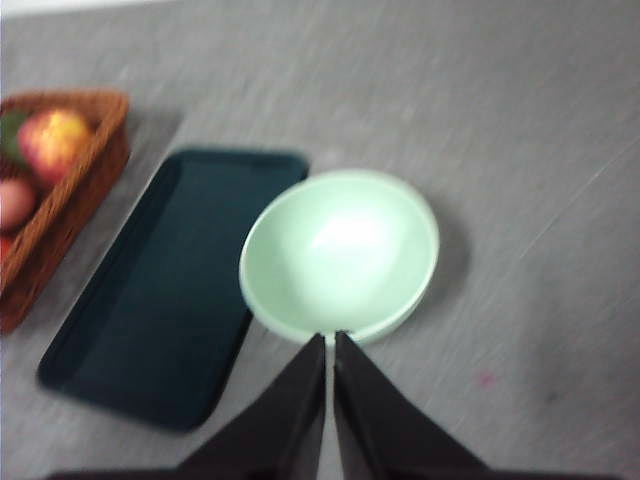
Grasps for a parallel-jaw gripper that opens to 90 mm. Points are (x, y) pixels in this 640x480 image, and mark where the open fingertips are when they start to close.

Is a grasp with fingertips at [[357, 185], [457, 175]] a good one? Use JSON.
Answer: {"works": false, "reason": "finger_hits_object"}

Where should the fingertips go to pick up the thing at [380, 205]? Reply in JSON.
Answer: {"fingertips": [[356, 243], [466, 233]]}

